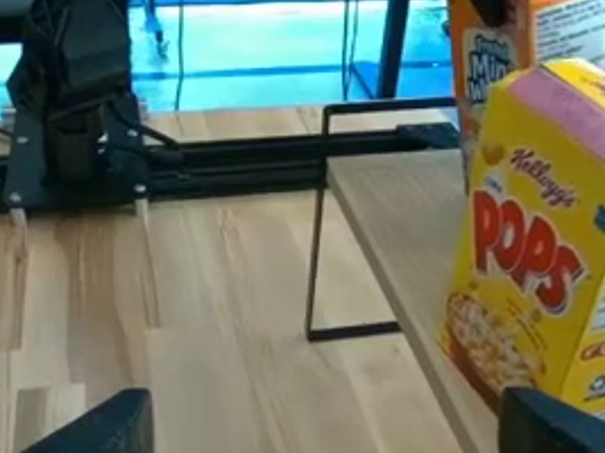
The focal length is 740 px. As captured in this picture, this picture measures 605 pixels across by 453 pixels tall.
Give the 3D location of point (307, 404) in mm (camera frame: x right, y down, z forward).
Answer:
(3, 119, 483)

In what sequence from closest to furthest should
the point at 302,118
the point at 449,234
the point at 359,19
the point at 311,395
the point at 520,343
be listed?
1. the point at 520,343
2. the point at 449,234
3. the point at 311,395
4. the point at 302,118
5. the point at 359,19

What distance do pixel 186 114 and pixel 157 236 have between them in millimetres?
226

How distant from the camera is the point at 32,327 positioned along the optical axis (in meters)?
0.53

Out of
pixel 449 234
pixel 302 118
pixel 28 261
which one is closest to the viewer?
pixel 449 234

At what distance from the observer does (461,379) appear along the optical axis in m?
0.30

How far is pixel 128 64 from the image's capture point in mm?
630

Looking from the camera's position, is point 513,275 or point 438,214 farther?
point 438,214

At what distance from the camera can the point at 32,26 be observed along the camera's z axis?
581 mm

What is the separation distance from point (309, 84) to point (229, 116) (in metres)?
2.02

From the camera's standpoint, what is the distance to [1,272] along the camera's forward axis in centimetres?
57.6

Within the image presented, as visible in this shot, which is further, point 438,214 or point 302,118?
point 302,118

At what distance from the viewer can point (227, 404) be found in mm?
478

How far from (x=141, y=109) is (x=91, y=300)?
29.5cm

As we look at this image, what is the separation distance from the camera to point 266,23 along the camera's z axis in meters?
3.32

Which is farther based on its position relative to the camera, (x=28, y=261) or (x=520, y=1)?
(x=28, y=261)

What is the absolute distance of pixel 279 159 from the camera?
28.92 inches

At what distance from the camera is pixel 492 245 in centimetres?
27.1

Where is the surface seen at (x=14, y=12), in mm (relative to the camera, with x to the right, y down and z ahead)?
(-357, -264, 915)

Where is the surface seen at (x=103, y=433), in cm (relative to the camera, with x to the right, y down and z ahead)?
(-2.4, 2.5, 8.6)

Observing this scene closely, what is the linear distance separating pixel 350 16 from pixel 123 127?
2.68 m

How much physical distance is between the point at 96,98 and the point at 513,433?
0.58 meters

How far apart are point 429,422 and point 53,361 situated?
26.1 centimetres
